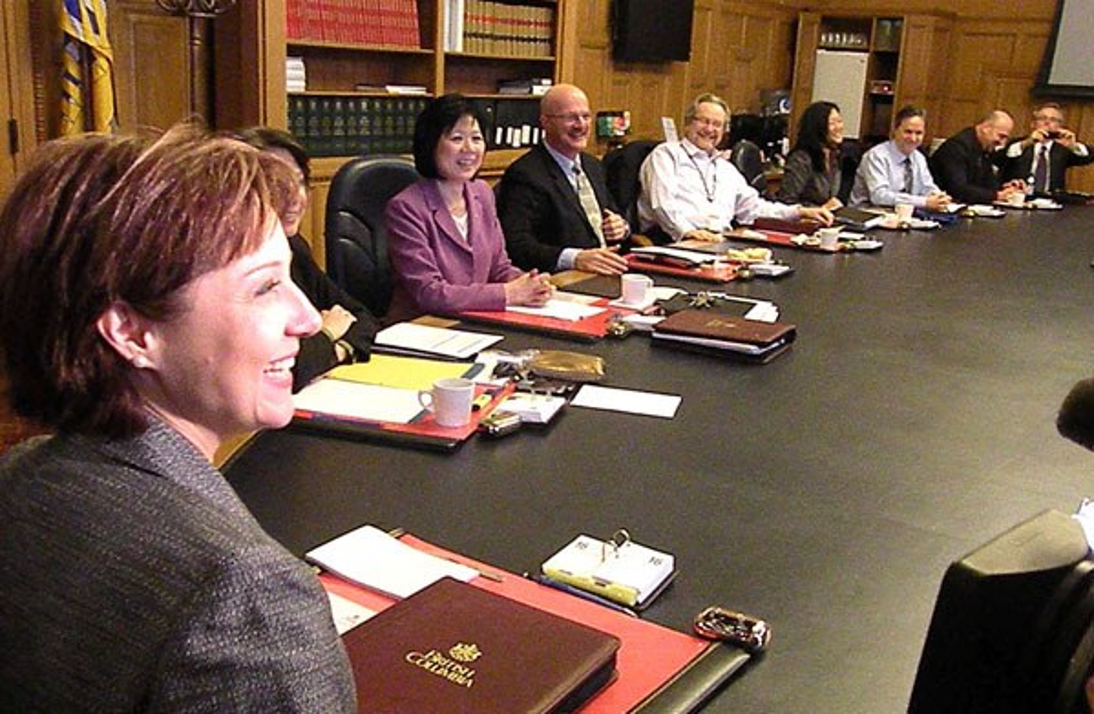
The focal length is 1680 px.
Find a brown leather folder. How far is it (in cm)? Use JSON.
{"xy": [725, 327], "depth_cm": 340.9}
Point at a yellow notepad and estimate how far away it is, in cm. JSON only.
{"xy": [400, 371], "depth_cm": 306.5}
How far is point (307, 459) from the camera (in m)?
2.614
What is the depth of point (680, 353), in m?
3.384
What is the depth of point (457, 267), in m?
4.058
